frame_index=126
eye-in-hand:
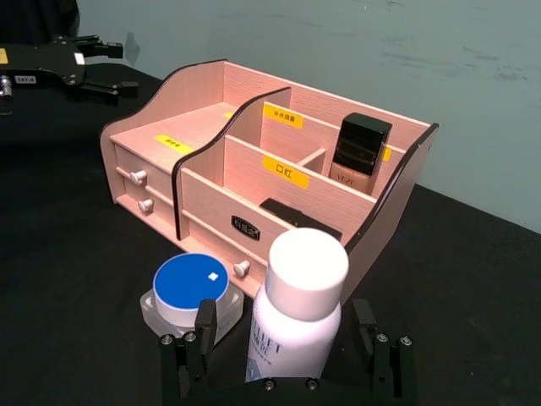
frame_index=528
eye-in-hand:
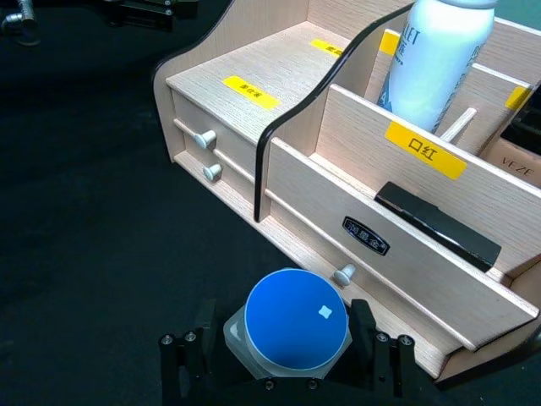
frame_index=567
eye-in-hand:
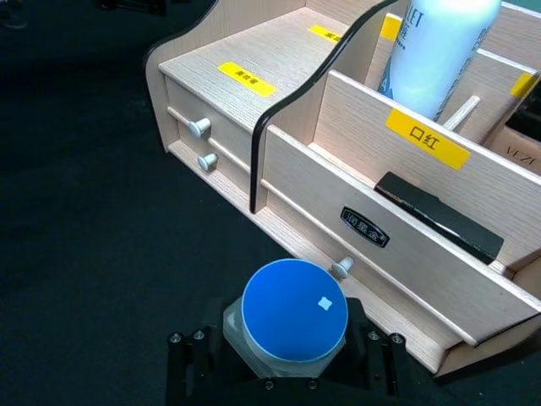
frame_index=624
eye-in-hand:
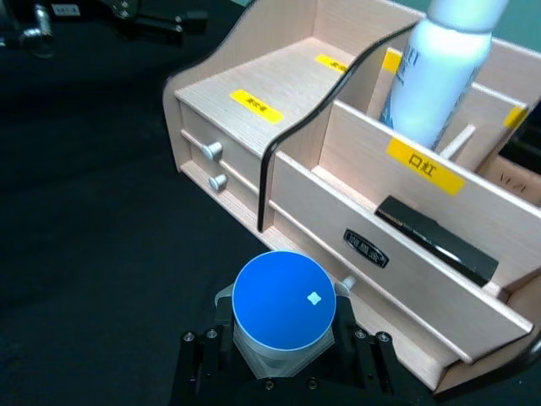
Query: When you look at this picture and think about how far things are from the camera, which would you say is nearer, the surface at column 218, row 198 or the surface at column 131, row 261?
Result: surface at column 131, row 261
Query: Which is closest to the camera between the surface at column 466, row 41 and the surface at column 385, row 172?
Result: surface at column 466, row 41
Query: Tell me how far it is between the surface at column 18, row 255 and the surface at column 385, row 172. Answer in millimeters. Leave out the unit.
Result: 281
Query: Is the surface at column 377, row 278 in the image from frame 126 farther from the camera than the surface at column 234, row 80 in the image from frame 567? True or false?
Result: true
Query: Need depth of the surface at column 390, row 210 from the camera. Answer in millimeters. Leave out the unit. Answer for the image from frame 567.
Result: 165
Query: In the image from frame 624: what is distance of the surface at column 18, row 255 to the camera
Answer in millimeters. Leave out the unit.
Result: 254
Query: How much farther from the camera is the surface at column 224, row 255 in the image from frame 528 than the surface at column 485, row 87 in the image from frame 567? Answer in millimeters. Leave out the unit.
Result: 47
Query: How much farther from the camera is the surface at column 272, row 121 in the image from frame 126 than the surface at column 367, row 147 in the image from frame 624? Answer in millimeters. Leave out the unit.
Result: 129
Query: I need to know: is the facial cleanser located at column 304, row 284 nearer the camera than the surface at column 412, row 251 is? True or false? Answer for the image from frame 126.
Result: true
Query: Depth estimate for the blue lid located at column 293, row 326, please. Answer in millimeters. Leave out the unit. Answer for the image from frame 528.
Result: 170
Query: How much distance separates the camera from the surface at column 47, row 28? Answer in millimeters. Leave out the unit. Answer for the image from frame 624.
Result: 251
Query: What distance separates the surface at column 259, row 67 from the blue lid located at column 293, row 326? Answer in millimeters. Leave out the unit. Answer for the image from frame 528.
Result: 204
